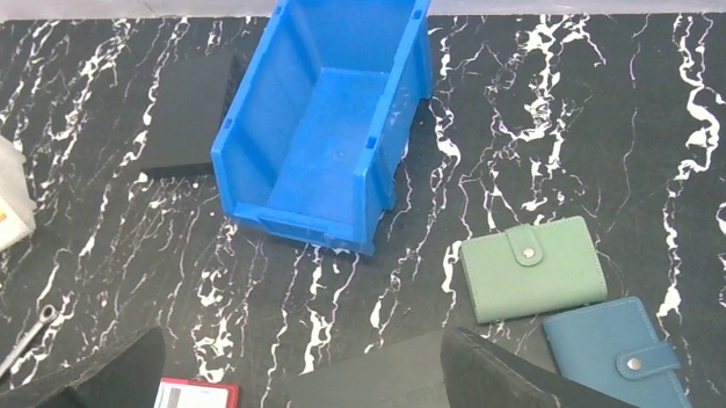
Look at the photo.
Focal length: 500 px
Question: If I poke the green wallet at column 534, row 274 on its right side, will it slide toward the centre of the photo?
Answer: Yes

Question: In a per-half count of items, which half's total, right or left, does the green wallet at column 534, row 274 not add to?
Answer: Left

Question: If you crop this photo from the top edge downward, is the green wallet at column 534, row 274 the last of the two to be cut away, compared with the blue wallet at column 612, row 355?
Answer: No

